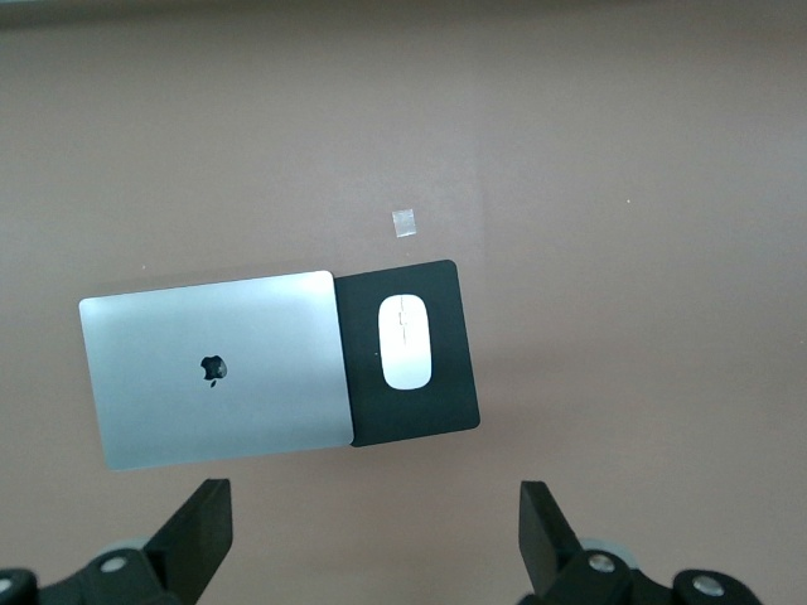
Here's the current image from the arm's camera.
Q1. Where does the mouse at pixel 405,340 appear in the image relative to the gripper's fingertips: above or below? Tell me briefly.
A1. The mouse at pixel 405,340 appears above the gripper's fingertips in the image.

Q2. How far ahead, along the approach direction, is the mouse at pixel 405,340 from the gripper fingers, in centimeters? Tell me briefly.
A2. About 41.9 centimetres along the axis.

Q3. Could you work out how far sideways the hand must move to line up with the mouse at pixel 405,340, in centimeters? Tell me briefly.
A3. 0.7 centimetres right, roughly.

